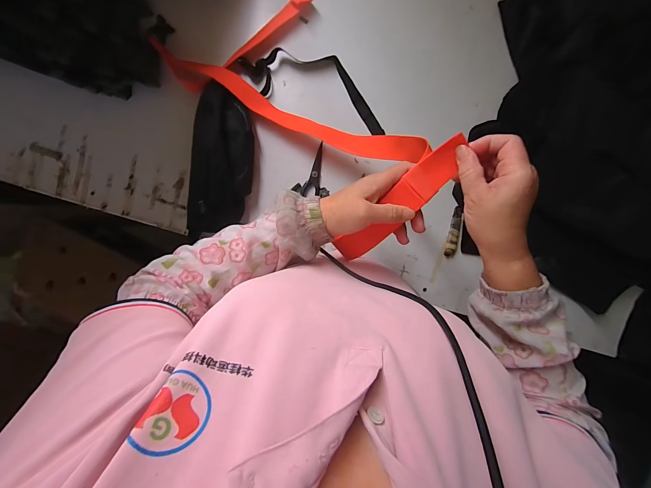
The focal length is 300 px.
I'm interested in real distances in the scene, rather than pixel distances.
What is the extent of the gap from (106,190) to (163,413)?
61.3 centimetres

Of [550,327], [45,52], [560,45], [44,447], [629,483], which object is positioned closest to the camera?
[44,447]

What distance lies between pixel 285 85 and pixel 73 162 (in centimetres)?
46.6

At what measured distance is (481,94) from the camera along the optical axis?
1.925 feet

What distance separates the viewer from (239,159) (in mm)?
556

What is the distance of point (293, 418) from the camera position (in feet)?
0.604

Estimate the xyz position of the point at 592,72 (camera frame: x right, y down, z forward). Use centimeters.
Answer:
(46.9, -30.3, 52.1)

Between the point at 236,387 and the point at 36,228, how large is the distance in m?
0.993

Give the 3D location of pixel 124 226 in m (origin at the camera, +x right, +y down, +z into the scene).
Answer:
(-0.697, -0.061, 1.023)

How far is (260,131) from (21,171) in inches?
19.59

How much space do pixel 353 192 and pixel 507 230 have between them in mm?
157

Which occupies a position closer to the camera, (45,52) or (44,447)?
(44,447)

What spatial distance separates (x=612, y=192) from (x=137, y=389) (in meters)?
0.813

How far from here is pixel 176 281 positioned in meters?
0.309

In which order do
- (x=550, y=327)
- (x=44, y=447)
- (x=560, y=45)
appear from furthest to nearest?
1. (x=560, y=45)
2. (x=550, y=327)
3. (x=44, y=447)

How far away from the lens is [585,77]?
0.527 metres

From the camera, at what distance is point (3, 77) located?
56.2 cm

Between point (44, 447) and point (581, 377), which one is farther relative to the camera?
point (581, 377)

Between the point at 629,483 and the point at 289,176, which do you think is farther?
the point at 629,483

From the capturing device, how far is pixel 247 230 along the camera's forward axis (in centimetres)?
33.4

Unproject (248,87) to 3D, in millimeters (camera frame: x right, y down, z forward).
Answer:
(-145, -296, 557)

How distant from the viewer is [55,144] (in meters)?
0.603

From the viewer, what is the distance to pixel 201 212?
1.784 ft
